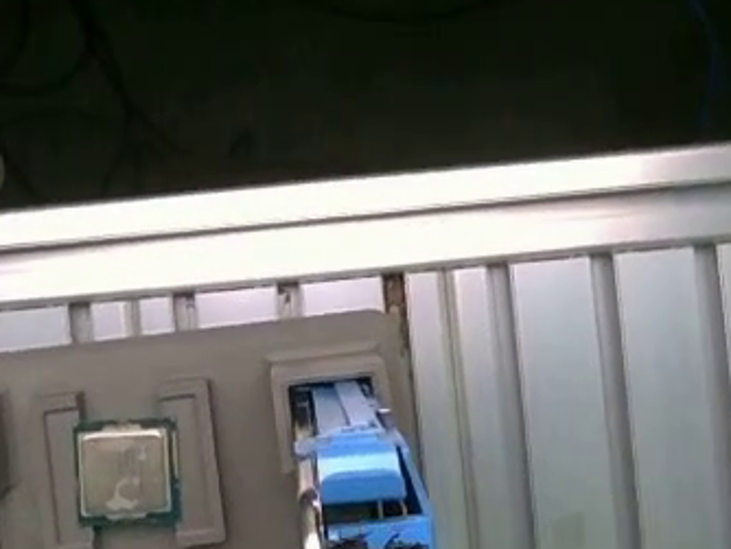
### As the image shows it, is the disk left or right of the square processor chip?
right

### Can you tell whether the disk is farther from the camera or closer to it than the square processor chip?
closer

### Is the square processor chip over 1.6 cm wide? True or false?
true

